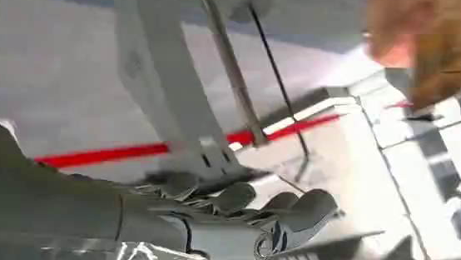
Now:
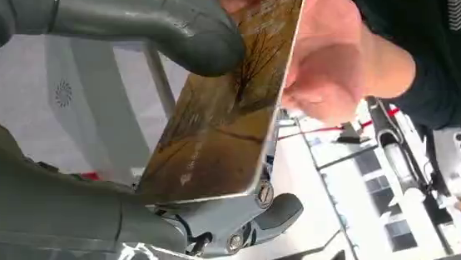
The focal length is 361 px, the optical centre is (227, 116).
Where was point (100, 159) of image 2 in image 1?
[168, 128]
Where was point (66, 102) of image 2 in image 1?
[134, 76]
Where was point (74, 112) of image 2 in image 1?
[143, 83]
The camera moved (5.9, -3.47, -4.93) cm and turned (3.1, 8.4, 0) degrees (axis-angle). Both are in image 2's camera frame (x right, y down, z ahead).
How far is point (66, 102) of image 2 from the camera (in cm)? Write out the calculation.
In image 1: (134, 76)
Lens distortion: small
Corrected for the turn = (134, 76) rotated by (-3.1, -8.4, 0) degrees = (75, 94)
Shift in x = 75 - 66 = 9 px, too small to triangulate
Estimated depth ≈ 127.3 cm
